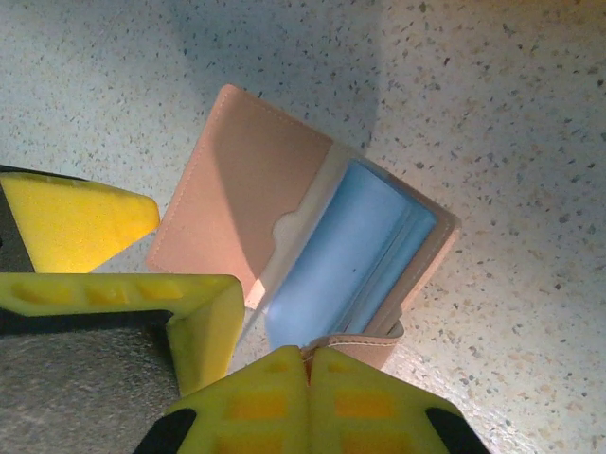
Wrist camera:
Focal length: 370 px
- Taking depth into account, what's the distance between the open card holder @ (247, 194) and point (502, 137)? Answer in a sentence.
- The actual distance between the open card holder @ (247, 194) and point (502, 137) is close to 11.9 cm.
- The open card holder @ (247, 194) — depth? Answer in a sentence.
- The camera depth at the open card holder @ (247, 194) is 18.6 cm.
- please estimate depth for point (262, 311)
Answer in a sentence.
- The depth of point (262, 311) is 21.4 cm.
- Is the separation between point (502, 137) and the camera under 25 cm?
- Yes.
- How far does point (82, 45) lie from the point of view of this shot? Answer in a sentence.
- Along the camera's viewing axis, point (82, 45) is 30.5 cm out.
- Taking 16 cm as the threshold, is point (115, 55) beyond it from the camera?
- Yes.
